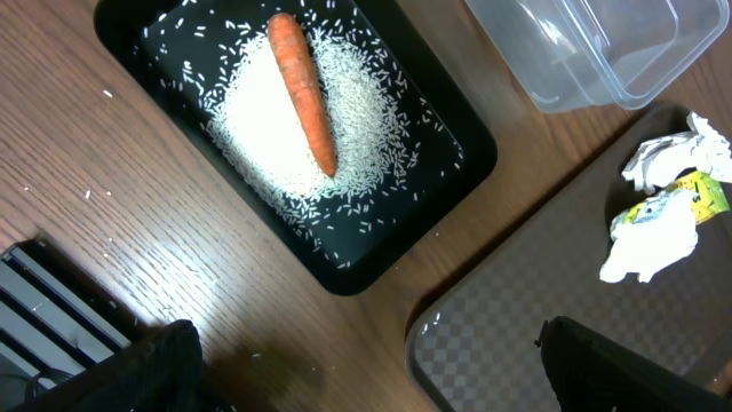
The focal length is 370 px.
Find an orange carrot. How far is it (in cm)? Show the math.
Pixel: (304, 93)
Endpoints: (290, 100), (320, 89)
Size in pixels = √((320 − 290)² + (100 − 89)²) = 32 px
True size ≈ 2.4 cm
Depth = focal length × true size ÷ size in pixels = 370 × 2.4 ÷ 32 = 27.8 cm
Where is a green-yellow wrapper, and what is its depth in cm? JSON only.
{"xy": [698, 197], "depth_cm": 39.1}
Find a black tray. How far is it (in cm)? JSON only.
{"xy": [469, 160], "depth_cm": 34.4}
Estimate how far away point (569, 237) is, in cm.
37.9
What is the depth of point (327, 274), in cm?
32.1
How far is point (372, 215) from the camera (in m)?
0.328
